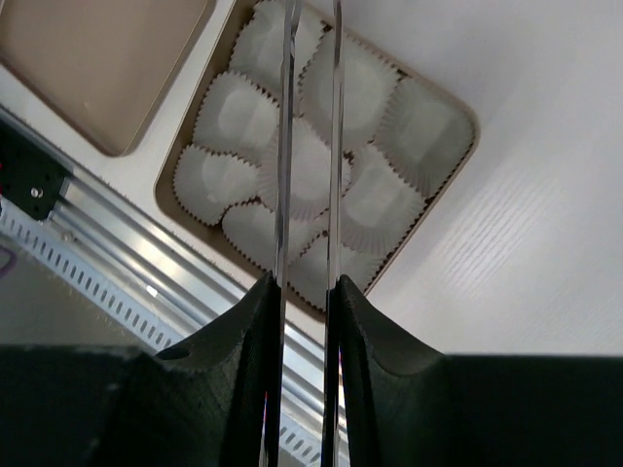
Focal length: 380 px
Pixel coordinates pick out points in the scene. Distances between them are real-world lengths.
the spot at pixel [525, 73] ↔ the spot at pixel [85, 233] distance: 42.9 centimetres
the spot at pixel [568, 232] depth value: 28.0 centimetres
the spot at pixel [554, 144] z-depth: 26.8 centimetres
the spot at pixel [517, 155] depth estimate: 27.6 centimetres
the spot at pixel [288, 167] z distance from camera: 30.1 centimetres
